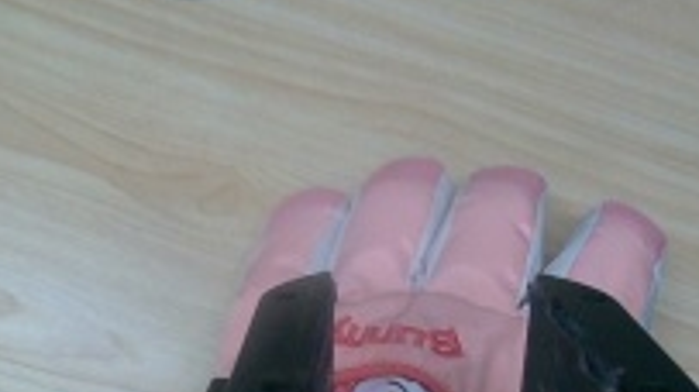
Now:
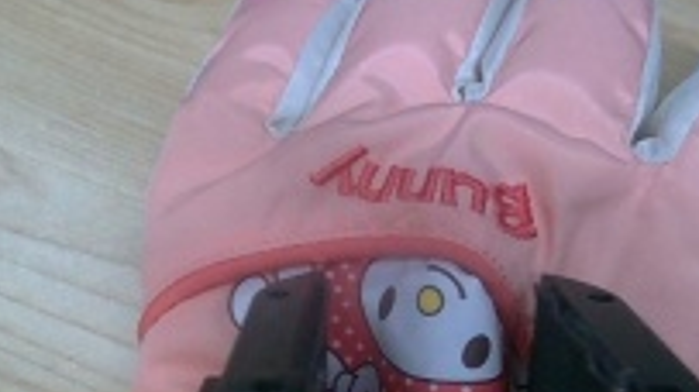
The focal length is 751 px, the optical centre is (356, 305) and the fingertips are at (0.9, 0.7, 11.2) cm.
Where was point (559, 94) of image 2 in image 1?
[473, 279]
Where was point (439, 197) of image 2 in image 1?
[394, 340]
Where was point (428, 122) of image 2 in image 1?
[392, 302]
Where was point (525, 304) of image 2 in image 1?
out of view
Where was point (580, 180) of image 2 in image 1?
[488, 329]
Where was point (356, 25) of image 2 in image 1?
[345, 235]
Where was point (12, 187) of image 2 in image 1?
[120, 358]
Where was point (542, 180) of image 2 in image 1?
[464, 327]
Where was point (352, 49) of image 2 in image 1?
[344, 254]
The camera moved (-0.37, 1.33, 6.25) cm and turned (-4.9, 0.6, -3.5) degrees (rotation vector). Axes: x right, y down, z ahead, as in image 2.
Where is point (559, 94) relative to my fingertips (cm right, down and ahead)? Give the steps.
In image 1: (473, 279)
Lens distortion: small
Without the rotation = (473, 279) rotated by (4.9, -0.6, 3.5) degrees = (469, 221)
Shift in y = 221 - 94 = 127 px
Pixels from centre = 221 - 305 = -84 px
Depth = (focal length * move down - pixels from centre * move ahead) / shift = (751 * 1.33 - (-84) * 6.25) / 127 = (998.83 - (-525)) / 127 = 1523.83 / 127 = 12.0 cm
Right of the camera = (x - centre x) * depth / focal length = (559 - 356) * 12.0 / 751 = 3.2 cm
Down from the camera = (y - centre y) * depth / focal length = (94 - 305) * 12.0 / 751 = -3.4 cm
Offset = (right, down, depth) - fingertips = (3.2, -3.4, 12.0) - (0.9, 0.7, 11.2) = (2.3, -4.1, 0.8) cm
Between the fingers? no
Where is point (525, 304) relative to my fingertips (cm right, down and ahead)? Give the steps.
In image 1: out of view, so can't triangulate
Estimated depth ~ 10.0 cm
Right of the camera = (x - centre x) * depth / focal length = (525 - 356) * 10.0 / 751 = 2.3 cm
Down from the camera = (y - centre y) * depth / focal length = (304 - 305) * 10.0 / 751 = 0.0 cm
Offset = (right, down, depth) - fingertips = (2.3, 0.0, 10.0) - (0.9, 0.7, 11.2) = (1.4, -0.7, -1.2) cm
Between the fingers? maybe
